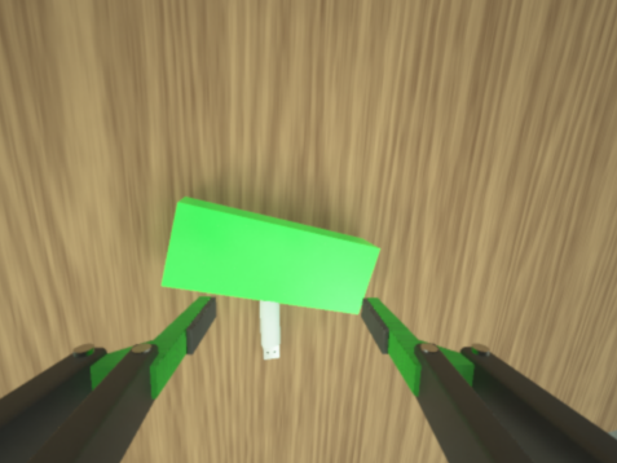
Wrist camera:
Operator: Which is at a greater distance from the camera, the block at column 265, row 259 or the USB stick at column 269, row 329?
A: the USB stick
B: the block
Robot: A
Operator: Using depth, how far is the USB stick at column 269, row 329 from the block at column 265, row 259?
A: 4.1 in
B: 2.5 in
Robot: B
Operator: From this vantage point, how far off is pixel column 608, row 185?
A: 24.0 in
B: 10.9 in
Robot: B
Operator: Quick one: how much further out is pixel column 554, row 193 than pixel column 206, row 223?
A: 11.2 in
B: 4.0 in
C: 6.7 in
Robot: B
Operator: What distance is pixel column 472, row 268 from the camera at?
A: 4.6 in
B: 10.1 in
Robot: B
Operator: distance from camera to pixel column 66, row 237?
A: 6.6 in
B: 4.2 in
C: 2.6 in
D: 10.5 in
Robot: A
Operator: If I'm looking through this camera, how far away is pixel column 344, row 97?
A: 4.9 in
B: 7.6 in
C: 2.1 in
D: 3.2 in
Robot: B
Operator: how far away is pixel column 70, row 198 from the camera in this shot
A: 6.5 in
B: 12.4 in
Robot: A
